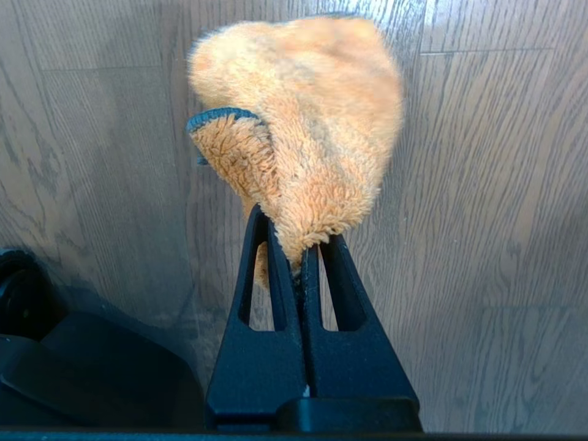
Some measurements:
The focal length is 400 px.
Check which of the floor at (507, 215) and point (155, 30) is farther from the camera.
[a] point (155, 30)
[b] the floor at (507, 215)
[b] the floor at (507, 215)
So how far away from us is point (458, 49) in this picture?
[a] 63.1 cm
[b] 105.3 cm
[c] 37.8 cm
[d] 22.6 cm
[c] 37.8 cm
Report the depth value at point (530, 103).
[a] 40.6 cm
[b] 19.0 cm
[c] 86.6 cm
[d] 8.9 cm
[a] 40.6 cm
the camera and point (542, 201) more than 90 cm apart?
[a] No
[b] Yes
[a] No
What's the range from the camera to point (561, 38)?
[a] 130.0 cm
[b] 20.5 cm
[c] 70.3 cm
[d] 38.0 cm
[d] 38.0 cm
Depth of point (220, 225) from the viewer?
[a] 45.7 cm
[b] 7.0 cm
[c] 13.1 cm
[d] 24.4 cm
[a] 45.7 cm
